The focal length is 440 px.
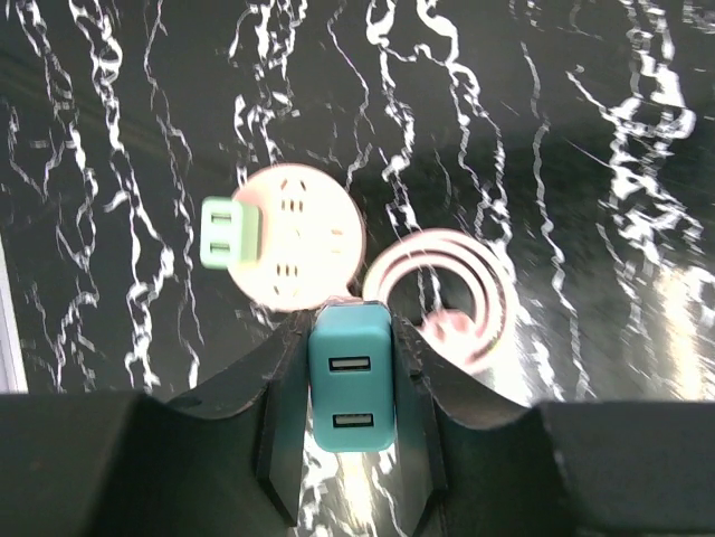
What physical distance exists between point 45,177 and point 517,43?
0.381m

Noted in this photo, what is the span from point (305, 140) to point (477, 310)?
179 mm

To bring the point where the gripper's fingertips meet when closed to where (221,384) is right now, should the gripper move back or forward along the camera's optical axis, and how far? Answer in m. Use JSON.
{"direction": "back", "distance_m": 0.064}

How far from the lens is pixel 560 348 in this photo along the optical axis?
1.030 feet

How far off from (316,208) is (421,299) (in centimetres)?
10.1

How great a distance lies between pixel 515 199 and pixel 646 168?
3.63 inches

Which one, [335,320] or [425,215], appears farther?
[425,215]

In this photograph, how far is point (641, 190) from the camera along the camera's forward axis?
0.997 ft

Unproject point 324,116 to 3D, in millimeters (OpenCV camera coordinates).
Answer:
(-26, -116, 325)

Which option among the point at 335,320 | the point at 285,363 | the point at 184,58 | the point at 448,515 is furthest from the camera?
the point at 184,58

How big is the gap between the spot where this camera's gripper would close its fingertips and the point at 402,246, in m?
0.172

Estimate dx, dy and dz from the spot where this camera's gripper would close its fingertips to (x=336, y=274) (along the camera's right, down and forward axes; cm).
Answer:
(-1.3, -1.8, 15.2)

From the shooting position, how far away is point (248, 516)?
6.4 cm

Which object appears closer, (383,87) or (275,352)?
(275,352)

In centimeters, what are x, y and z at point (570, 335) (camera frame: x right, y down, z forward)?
(15.3, 4.5, 31.3)

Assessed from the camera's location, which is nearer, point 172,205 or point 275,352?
point 275,352

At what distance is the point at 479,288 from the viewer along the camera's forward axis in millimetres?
313

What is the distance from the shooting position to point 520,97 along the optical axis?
31.0 centimetres

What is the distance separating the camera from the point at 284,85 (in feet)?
1.074

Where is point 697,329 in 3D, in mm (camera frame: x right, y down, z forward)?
(239, 40, 304)

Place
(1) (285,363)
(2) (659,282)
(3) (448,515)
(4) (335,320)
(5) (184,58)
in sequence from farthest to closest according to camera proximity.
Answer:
(5) (184,58) > (2) (659,282) > (4) (335,320) > (1) (285,363) > (3) (448,515)

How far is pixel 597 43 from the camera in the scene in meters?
0.303

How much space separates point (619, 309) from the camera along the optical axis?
1.013 ft

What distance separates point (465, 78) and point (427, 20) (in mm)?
51

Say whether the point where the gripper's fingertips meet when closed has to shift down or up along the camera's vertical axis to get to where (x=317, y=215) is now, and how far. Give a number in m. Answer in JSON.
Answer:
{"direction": "up", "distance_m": 0.058}

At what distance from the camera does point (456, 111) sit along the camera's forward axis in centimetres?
31.5

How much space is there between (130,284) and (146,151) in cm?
10.6
